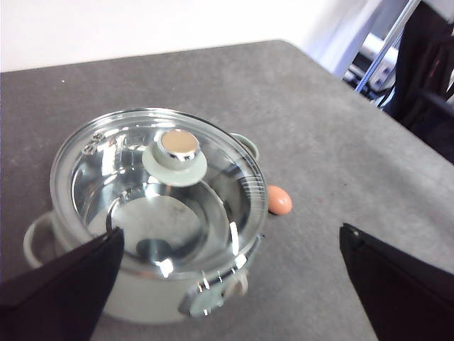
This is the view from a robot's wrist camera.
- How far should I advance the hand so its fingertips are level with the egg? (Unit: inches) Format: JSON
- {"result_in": 14.8}
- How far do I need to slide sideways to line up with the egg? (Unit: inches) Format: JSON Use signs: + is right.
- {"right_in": 3.2}
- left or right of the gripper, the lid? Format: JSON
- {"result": "left"}
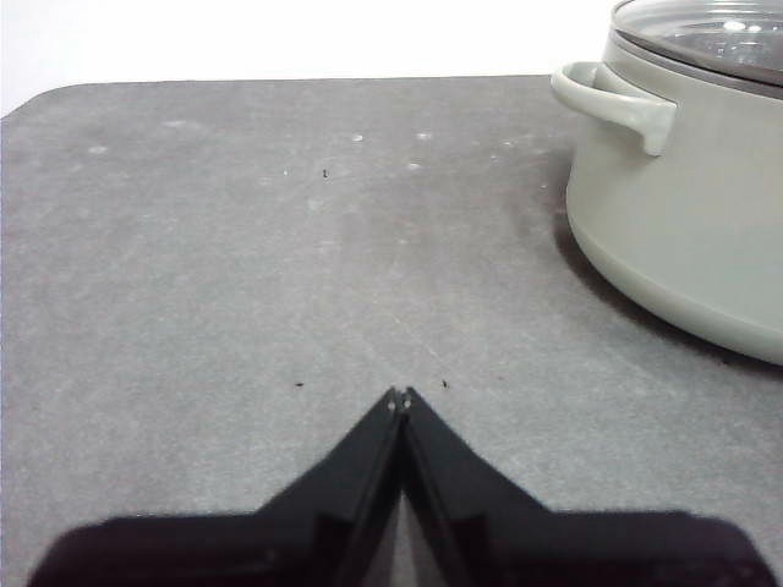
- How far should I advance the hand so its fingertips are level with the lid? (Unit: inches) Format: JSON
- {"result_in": 11.1}
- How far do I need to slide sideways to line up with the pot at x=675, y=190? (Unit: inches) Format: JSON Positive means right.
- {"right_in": 5.0}
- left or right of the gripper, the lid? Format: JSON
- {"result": "right"}
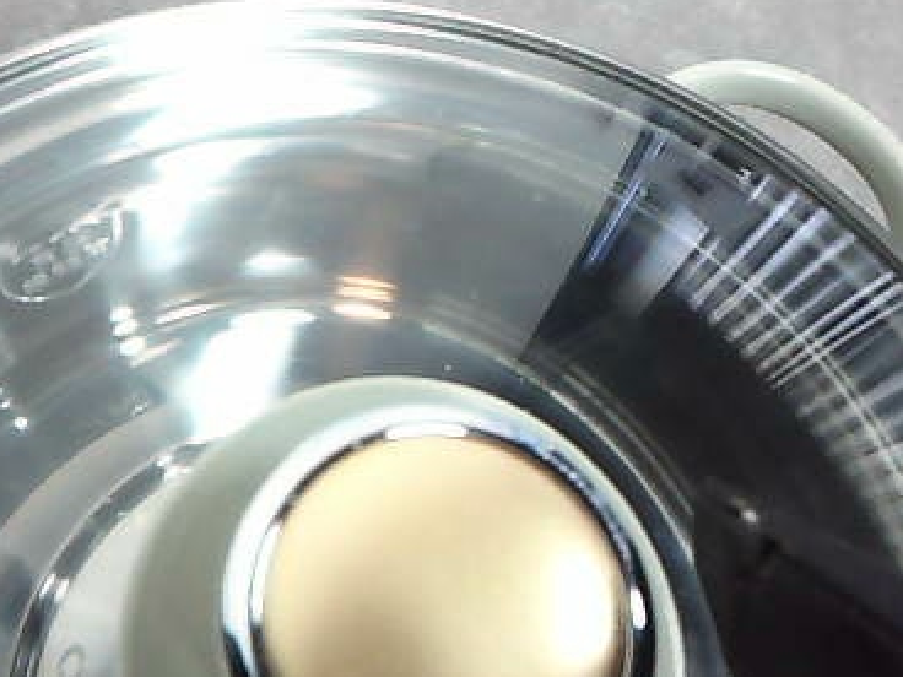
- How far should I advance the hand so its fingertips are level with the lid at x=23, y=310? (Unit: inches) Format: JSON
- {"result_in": 3.4}
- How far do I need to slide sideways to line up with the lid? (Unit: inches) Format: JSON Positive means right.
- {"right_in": -2.3}
